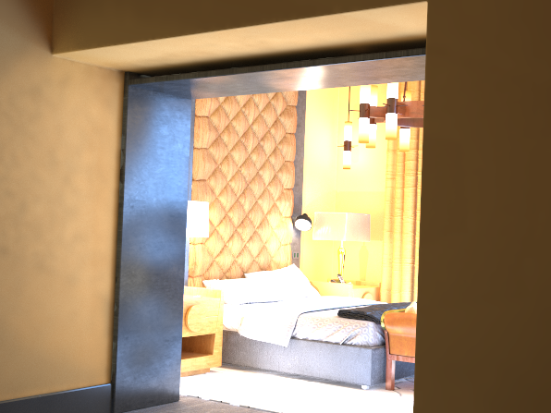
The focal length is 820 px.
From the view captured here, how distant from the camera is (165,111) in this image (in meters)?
5.63

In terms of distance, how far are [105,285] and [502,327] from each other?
114 inches

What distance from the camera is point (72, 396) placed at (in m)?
5.07

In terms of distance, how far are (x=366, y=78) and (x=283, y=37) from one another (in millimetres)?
704

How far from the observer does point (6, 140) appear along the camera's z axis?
4.73 m

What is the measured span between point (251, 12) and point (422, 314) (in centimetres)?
170

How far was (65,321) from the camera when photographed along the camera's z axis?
5.05 m

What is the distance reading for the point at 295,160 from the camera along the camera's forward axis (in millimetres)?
8757

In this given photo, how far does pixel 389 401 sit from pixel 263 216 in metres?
2.92

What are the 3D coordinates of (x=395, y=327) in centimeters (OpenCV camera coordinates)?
(92, 93, 621)

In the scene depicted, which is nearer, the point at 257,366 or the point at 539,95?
the point at 539,95

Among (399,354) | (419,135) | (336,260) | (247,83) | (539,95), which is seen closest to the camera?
(539,95)

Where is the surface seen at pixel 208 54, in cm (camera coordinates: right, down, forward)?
(-38, -87, 473)

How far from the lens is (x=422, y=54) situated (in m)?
4.04

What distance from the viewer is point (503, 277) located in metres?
3.15

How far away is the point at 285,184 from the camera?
8590 millimetres

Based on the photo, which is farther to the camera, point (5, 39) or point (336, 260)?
point (336, 260)

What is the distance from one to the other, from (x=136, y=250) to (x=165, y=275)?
1.03ft

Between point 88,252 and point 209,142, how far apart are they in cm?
269

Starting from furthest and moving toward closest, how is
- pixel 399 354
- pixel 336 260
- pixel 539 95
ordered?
pixel 336 260 > pixel 399 354 > pixel 539 95

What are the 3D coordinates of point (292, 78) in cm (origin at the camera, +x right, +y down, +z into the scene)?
(10, -75, 485)

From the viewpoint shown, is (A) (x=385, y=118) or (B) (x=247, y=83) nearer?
(B) (x=247, y=83)

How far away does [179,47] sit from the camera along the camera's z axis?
15.0 feet
